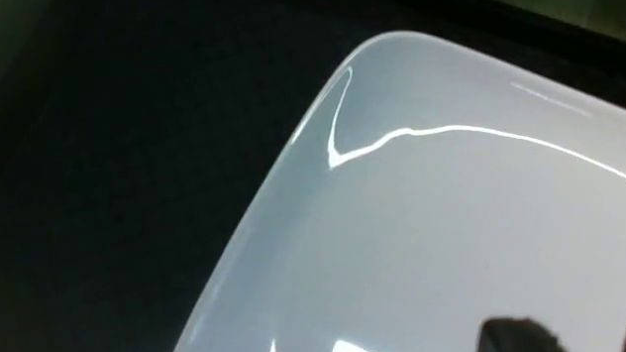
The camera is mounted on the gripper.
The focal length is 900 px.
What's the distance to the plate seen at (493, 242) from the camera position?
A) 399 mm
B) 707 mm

A

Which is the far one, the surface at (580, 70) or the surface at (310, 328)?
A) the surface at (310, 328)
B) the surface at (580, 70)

B

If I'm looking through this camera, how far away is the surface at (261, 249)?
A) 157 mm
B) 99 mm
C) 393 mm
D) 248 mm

C

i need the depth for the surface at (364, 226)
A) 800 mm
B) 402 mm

B

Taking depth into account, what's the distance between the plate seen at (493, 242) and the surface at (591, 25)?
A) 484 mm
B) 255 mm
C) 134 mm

C

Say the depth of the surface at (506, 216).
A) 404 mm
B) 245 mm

A

